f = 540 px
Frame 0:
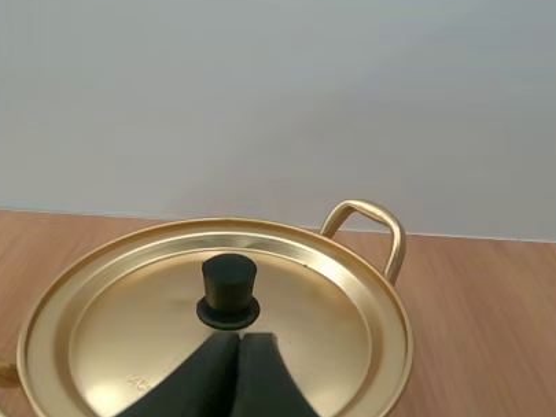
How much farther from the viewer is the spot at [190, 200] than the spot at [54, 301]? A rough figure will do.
around 8 in
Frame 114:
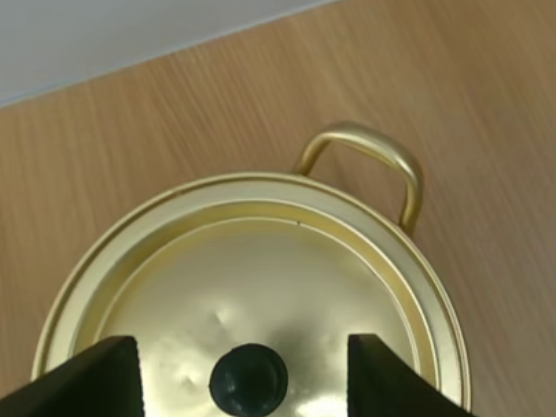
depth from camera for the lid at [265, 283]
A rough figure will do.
around 8 in
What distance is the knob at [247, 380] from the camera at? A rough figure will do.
around 7 in
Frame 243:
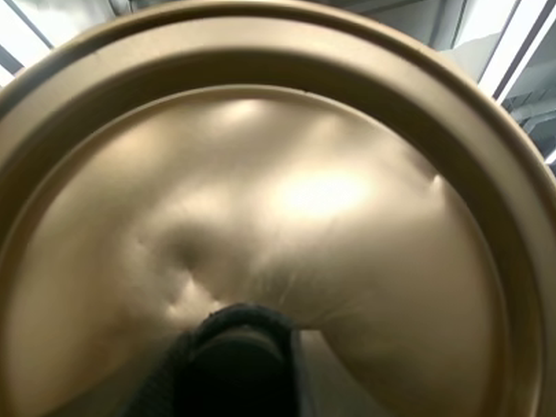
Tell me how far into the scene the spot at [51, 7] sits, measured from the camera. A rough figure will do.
around 75 in
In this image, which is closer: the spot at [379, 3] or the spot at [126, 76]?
the spot at [126, 76]
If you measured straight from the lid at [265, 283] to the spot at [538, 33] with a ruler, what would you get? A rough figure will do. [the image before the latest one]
around 9 in
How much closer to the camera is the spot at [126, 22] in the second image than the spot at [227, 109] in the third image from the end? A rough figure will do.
4 in
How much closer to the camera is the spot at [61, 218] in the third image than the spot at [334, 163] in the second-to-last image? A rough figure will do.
6 in
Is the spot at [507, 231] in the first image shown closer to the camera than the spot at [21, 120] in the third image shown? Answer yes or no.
no
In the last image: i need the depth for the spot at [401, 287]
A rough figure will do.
around 6 in
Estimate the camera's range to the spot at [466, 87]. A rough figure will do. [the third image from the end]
around 15 in
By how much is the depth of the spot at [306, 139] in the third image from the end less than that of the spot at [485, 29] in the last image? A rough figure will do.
71 in
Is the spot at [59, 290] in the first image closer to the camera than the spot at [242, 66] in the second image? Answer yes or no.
yes
